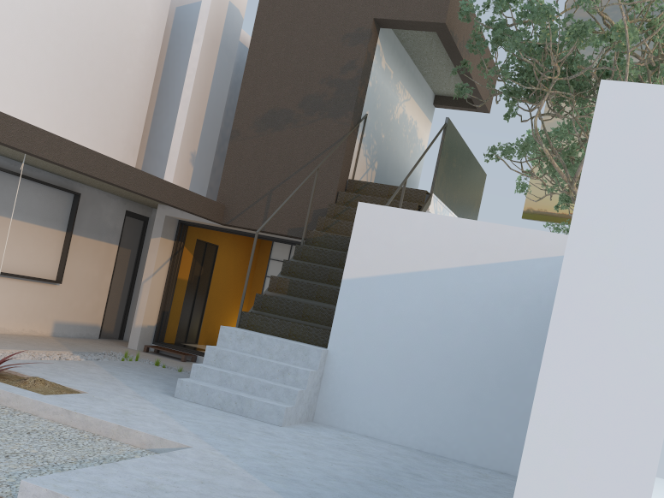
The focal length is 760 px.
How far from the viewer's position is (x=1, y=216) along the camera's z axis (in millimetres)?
9526

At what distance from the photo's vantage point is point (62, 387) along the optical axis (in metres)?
6.44

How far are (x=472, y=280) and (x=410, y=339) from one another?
2.70 ft

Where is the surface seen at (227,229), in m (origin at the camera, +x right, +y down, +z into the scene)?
(-1.55, -0.28, 11.33)

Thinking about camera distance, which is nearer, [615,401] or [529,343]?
[615,401]

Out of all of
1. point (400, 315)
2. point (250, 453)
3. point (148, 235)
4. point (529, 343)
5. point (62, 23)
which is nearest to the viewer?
point (250, 453)

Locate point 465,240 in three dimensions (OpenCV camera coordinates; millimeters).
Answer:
(1274, -75, 7176)

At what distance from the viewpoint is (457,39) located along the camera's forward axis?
34.5 feet

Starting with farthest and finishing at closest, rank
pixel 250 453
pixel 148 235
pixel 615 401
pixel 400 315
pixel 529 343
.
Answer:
1. pixel 148 235
2. pixel 400 315
3. pixel 529 343
4. pixel 250 453
5. pixel 615 401

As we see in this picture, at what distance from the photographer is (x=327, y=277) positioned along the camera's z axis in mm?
8627

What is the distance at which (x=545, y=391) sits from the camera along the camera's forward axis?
2889 millimetres

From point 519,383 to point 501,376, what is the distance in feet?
0.58

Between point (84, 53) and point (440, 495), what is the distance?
793cm

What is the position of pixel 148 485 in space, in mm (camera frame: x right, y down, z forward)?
(-995, 1282, 4038)

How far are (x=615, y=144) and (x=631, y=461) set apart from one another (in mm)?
1214

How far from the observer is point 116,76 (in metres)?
11.1

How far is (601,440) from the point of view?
2790mm

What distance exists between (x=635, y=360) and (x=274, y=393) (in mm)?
4671

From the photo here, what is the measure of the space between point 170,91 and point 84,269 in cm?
338

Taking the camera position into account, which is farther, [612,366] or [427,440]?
[427,440]

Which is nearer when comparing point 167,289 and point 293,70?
point 293,70

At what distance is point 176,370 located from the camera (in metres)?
9.92

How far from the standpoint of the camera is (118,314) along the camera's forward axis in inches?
475
